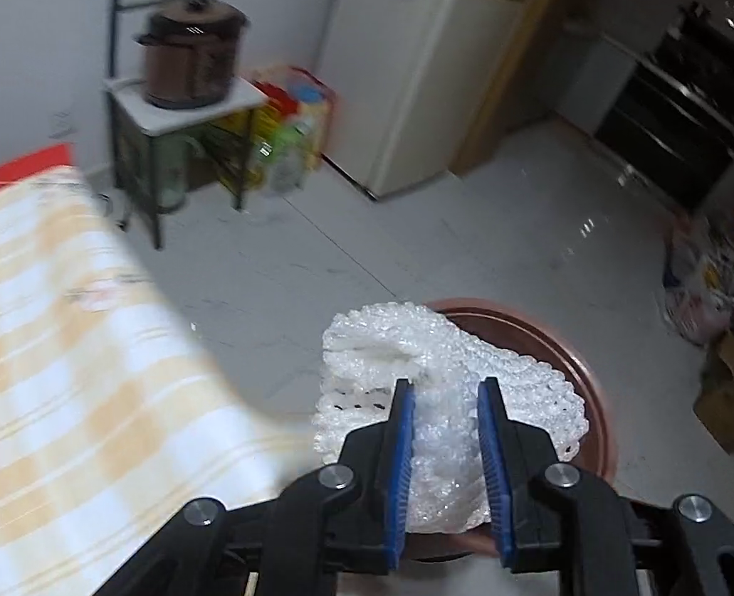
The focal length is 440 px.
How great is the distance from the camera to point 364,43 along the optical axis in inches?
52.42

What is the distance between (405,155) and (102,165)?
113.0 cm

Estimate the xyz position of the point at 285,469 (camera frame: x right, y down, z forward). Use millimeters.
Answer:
(-50, 99, 239)

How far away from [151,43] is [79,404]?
3.218 ft

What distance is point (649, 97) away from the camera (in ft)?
7.365

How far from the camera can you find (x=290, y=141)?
55.65 inches

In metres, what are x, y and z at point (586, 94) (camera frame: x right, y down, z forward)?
(1.486, -1.436, 2.538)

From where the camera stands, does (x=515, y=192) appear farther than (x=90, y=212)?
Yes

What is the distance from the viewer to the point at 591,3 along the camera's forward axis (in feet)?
8.161

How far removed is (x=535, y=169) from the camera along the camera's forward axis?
7.254 feet

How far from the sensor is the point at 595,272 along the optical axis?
1756mm

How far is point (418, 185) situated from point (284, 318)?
2.951ft

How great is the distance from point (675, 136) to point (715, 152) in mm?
303

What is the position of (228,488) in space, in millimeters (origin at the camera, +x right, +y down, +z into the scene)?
(-81, 105, 221)

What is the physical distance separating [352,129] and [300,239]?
47.4 centimetres

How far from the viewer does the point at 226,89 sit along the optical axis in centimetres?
106.4

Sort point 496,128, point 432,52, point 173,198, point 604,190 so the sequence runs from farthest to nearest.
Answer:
point 604,190 → point 496,128 → point 173,198 → point 432,52

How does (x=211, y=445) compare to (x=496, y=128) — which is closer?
(x=211, y=445)

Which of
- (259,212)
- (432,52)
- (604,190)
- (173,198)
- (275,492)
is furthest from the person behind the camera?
(604,190)

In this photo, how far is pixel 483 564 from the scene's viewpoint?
0.902 metres

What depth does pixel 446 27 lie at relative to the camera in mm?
1132

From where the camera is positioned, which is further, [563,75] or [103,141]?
[563,75]

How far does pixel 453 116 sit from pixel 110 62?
1280 millimetres
